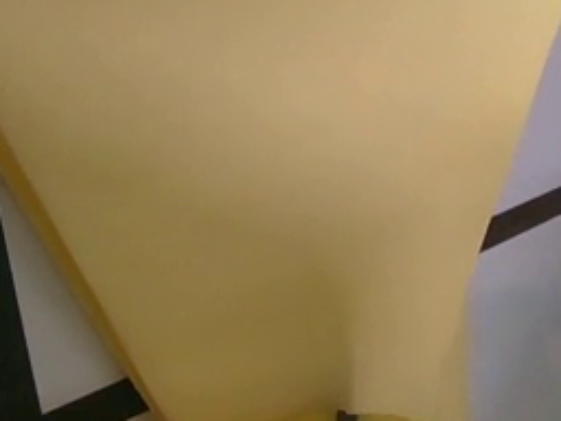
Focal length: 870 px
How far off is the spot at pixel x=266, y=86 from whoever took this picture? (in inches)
About 3.2 inches from the camera.
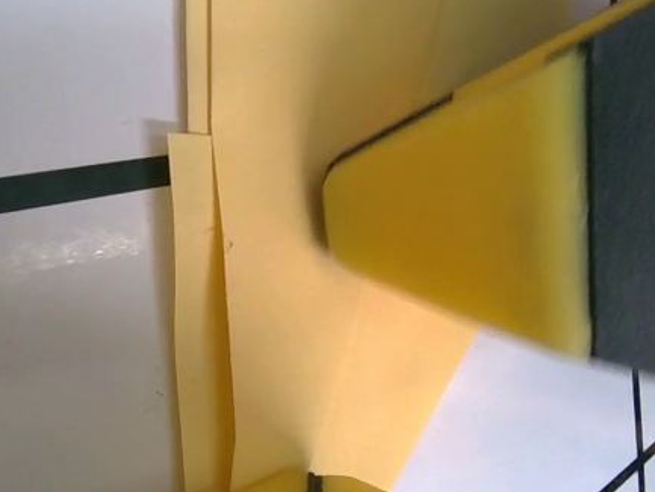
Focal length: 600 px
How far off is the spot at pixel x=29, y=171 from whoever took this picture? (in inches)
About 2.7 inches from the camera.
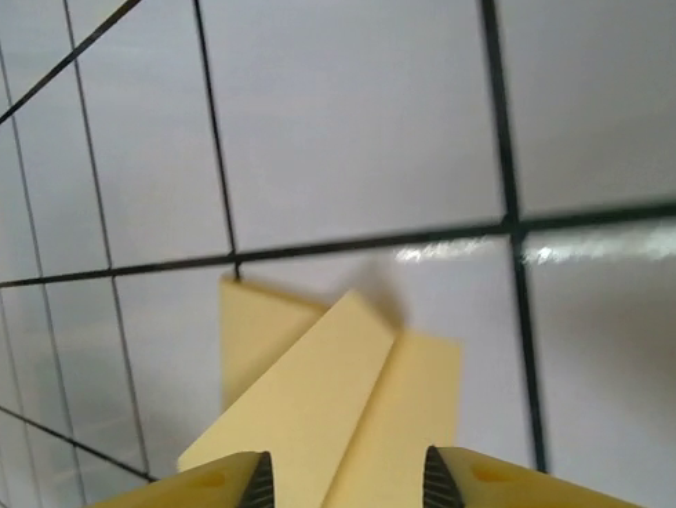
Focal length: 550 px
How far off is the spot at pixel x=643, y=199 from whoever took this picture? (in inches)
About 3.8 inches from the camera.
